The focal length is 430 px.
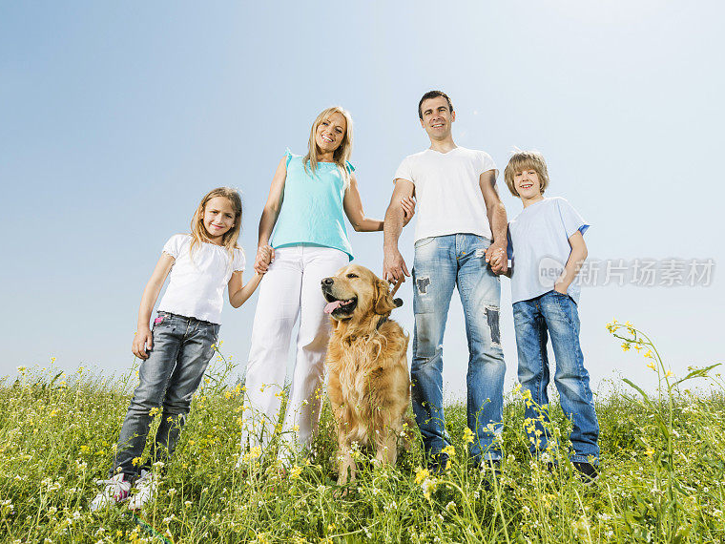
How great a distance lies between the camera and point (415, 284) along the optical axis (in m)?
3.75

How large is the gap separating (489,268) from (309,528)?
2.45 meters

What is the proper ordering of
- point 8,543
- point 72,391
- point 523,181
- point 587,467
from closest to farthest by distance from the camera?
point 8,543
point 587,467
point 523,181
point 72,391

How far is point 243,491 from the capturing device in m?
2.22

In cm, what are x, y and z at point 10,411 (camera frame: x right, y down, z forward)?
(-321, 128, 400)

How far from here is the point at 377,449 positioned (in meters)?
3.12

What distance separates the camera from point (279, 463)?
210cm

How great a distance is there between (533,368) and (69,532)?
10.7 feet

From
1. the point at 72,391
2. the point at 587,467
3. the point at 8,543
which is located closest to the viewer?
the point at 8,543

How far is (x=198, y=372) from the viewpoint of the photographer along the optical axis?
11.2 ft

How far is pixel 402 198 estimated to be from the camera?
409 cm

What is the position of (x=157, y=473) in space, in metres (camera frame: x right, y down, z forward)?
(-1.11, 1.09, 2.36)

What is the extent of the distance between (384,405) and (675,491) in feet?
6.59

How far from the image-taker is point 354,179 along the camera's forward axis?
14.2 feet

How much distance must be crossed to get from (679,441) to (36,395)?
22.6 feet

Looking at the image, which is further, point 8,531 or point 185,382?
point 185,382

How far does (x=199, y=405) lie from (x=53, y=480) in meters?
1.02

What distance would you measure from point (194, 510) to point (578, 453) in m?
2.71

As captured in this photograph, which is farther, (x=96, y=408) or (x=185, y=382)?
(x=96, y=408)

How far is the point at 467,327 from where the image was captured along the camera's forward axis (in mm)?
3660

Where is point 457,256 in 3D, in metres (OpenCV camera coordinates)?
(0.81, -0.14, 3.68)

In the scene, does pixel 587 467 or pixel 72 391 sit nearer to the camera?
pixel 587 467

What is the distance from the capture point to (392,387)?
131 inches
